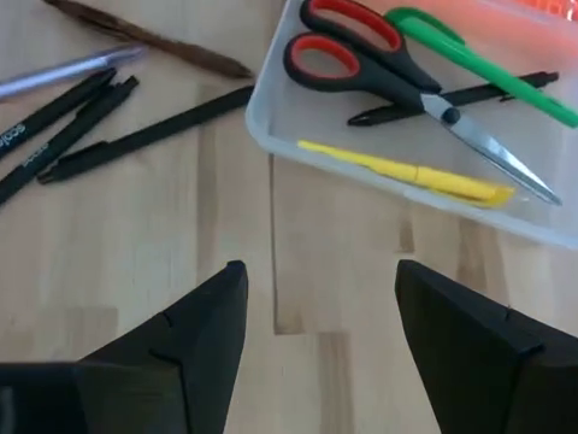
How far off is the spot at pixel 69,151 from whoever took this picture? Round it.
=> about 23 centimetres
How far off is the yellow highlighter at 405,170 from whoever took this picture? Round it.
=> about 24 centimetres
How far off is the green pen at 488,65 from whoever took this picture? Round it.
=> about 25 centimetres
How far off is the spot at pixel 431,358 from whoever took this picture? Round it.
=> about 9 centimetres
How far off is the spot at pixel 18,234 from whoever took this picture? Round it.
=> about 22 centimetres
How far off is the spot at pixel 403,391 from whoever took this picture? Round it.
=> about 23 centimetres
